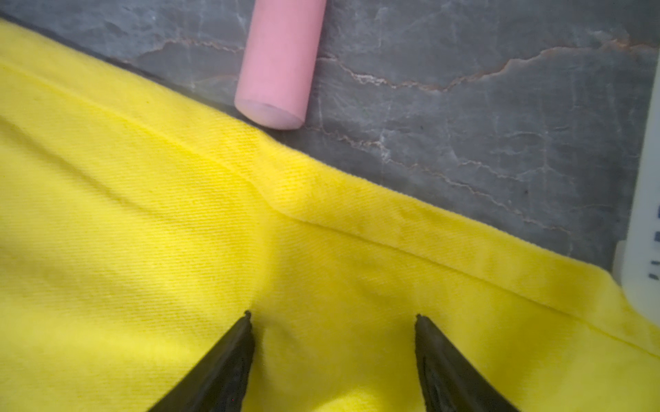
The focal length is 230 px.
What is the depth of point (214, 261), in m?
0.094
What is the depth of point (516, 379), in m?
0.097
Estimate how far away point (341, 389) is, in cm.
9.5
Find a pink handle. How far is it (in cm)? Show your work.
Location: (278, 64)
Edge pixels: (244, 54), (315, 67)
Span in pixels = sqrt((315 - 244)**2 + (67 - 54)**2) = 72 px
Actual span ~ 2.6 cm
Depth = focal length * actual span / span in pixels = 230 * 2.6 / 72 = 8.3 cm
